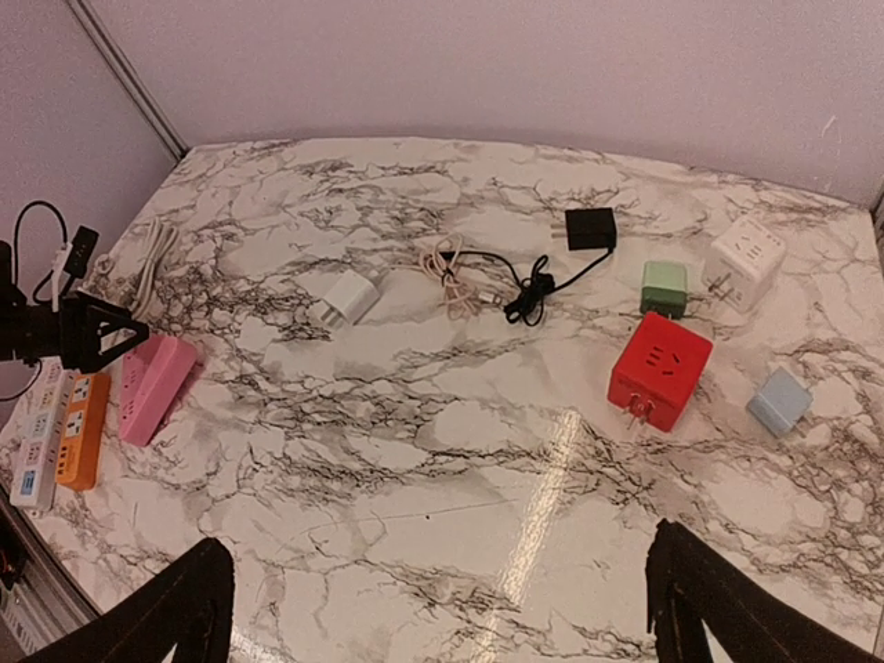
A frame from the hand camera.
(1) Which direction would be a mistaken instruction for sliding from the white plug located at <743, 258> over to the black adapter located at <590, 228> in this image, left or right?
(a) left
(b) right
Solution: b
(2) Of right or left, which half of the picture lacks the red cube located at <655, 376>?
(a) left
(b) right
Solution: a
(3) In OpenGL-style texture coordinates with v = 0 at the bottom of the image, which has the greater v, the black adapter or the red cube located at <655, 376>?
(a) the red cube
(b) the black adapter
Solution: b
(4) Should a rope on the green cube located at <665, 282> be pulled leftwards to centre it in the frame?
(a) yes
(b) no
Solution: a
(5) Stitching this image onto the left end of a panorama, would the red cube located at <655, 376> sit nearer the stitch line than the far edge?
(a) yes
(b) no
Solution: a
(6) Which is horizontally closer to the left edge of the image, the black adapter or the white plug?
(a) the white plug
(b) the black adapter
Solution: b
